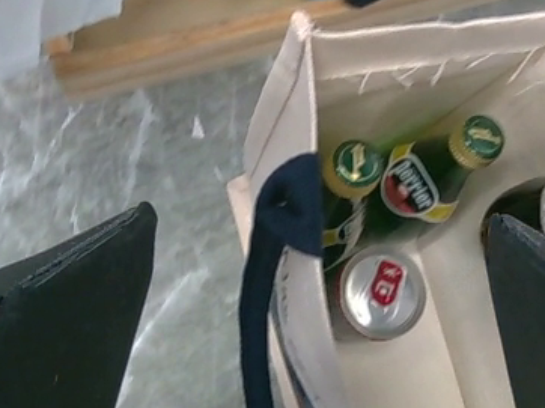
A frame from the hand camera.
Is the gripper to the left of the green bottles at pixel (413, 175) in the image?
Yes.
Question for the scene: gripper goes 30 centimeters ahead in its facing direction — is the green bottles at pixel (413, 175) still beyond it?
No.
